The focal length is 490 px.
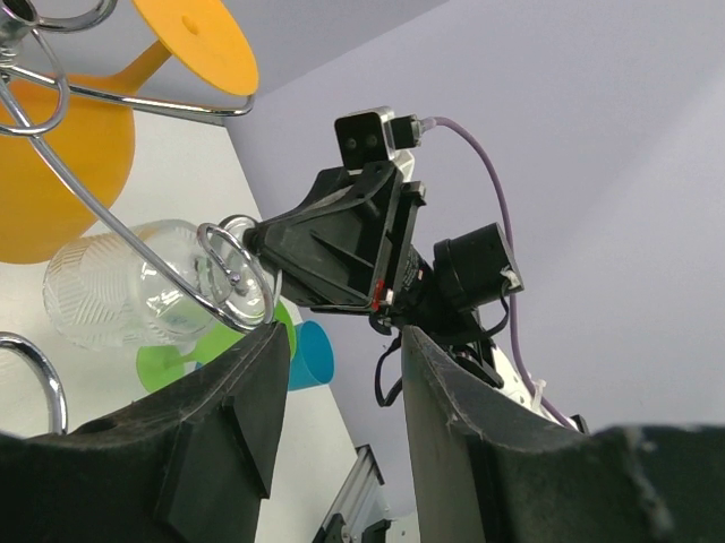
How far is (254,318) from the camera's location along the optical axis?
0.807 ft

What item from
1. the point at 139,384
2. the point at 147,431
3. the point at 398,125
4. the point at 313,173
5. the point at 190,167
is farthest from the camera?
the point at 313,173

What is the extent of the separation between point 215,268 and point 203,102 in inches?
28.79

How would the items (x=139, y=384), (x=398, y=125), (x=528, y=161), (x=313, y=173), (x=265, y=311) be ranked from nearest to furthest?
(x=265, y=311), (x=398, y=125), (x=139, y=384), (x=528, y=161), (x=313, y=173)

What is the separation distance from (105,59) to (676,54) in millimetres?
843

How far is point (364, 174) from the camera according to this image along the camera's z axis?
0.326m

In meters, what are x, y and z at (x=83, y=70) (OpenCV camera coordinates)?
(-0.360, -0.259, 0.626)

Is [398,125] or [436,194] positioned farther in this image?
[436,194]

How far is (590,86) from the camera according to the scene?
817 millimetres

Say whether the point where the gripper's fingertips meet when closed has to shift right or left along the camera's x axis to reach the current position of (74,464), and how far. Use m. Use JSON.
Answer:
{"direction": "left", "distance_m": 0.020}

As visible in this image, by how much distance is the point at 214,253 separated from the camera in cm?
22.7

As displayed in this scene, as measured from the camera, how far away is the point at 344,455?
941 millimetres

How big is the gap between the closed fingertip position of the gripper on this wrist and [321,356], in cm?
48.8

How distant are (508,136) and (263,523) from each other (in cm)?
72.8

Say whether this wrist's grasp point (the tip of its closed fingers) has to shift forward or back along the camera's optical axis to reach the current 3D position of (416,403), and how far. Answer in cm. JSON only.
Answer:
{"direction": "back", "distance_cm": 4.3}

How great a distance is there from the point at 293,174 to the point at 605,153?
566mm

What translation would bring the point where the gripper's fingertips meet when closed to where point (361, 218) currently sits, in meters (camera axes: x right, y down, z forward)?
(0.006, -0.052, 0.166)

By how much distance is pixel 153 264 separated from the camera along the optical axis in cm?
22.5

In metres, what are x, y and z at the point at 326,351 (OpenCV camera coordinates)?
(-0.047, 0.104, 0.640)

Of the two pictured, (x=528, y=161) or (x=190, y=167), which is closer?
(x=190, y=167)

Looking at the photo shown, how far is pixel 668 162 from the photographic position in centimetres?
81.7

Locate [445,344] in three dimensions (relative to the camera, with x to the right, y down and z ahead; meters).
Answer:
(0.067, 0.059, 0.397)

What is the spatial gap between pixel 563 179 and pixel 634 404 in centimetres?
44.0

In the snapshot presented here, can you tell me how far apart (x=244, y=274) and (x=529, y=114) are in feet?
2.442

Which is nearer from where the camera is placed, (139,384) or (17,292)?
(17,292)

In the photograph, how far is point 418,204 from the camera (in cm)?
33.6

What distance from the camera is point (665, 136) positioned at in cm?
80.9
